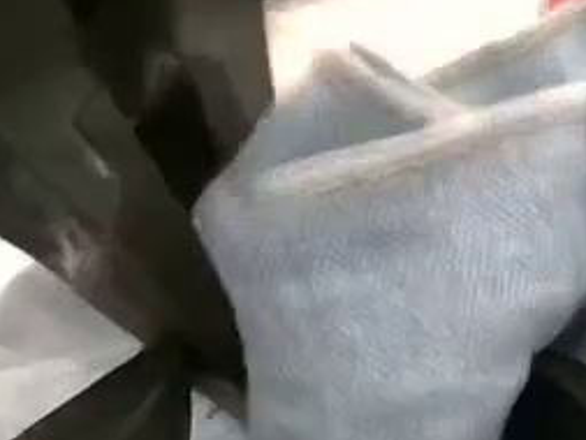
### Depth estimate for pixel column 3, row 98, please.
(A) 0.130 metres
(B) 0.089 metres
B

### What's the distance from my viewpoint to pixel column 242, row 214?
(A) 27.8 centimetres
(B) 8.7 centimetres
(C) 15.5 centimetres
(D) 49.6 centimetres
B

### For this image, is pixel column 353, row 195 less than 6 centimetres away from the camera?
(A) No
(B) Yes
A

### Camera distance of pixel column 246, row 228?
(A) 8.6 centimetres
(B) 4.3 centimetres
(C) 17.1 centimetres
A

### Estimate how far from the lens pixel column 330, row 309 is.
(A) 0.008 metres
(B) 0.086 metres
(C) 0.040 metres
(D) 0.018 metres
B

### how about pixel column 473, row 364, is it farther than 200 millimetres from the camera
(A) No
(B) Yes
A

